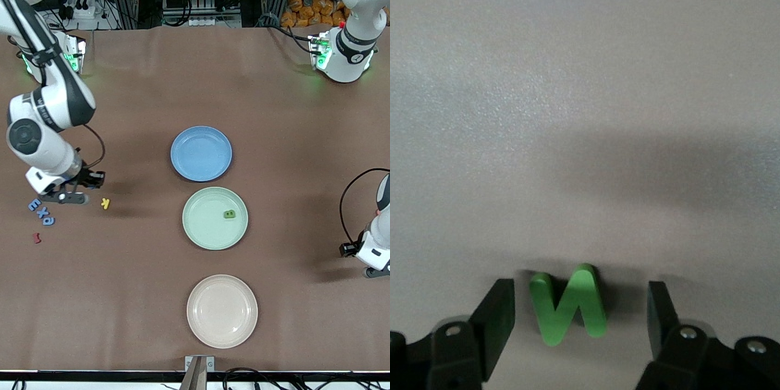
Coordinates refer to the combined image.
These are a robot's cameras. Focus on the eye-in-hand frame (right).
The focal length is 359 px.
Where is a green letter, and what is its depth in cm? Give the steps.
Location: (569, 304)
Endpoints: (535, 311), (601, 298)
Span in the image = sqrt((601 - 535)**2 + (311 - 298)**2) = 67 px
Real span ~ 3.0 cm
Distance from the camera = focal length * real span / span in the image = 359 * 3.0 / 67 = 16.1 cm
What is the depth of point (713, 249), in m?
0.159
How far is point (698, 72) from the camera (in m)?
0.152
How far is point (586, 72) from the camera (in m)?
0.155
